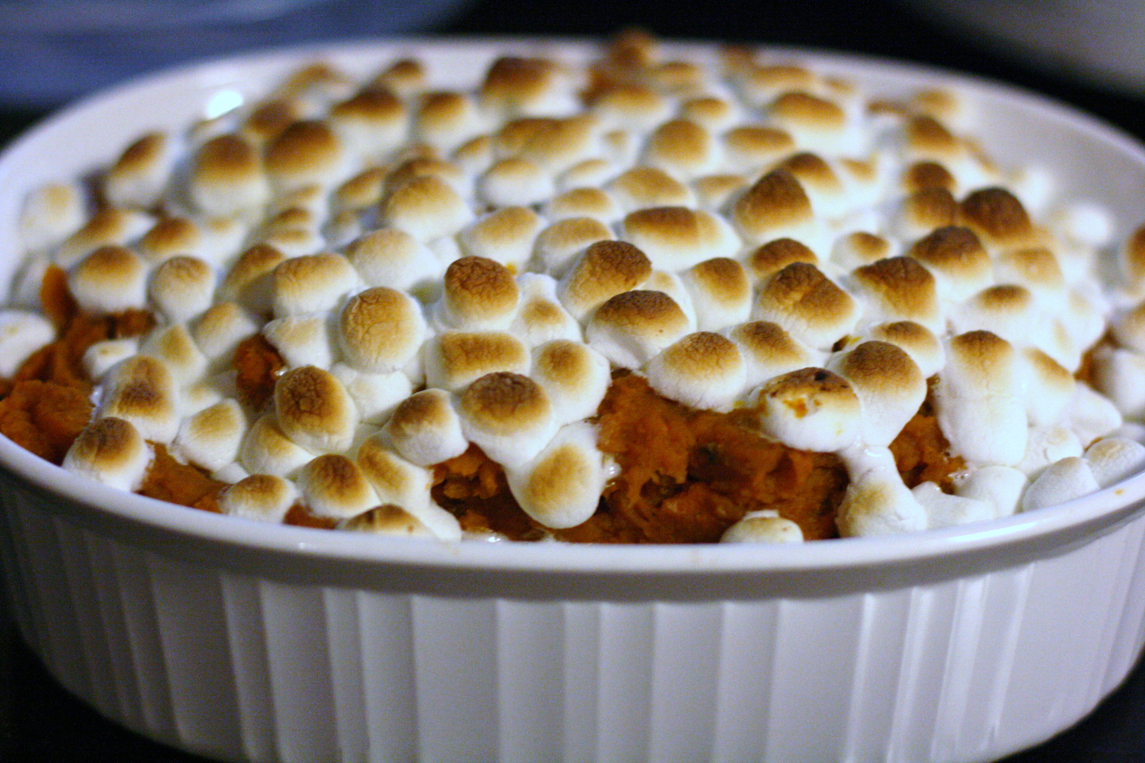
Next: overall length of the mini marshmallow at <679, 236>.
It measures roughly 1.9 cm.
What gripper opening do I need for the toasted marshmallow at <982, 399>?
It measures about 1.3 cm.
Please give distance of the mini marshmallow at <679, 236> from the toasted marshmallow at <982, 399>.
Roughly 5.4 cm.
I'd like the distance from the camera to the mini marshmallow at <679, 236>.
The camera is 26.9 cm from the mini marshmallow at <679, 236>.
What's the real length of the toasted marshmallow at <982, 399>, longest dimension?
My estimate is 2.0 cm.
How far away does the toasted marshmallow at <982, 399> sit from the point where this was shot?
The depth is 25.2 cm.
